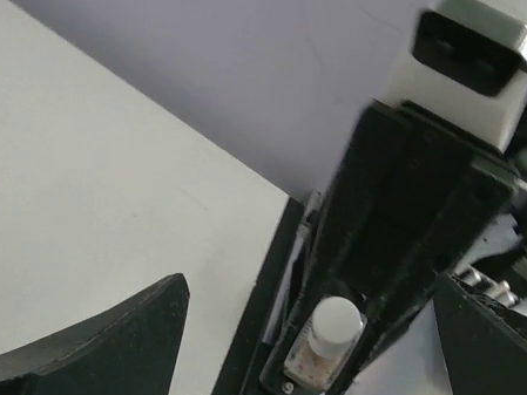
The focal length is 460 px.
Prompt: How far away from the fingertips is the white cap seen at x=337, y=318, in inches?
Response: The separation between the fingertips and the white cap seen at x=337, y=318 measures 0.6 inches.

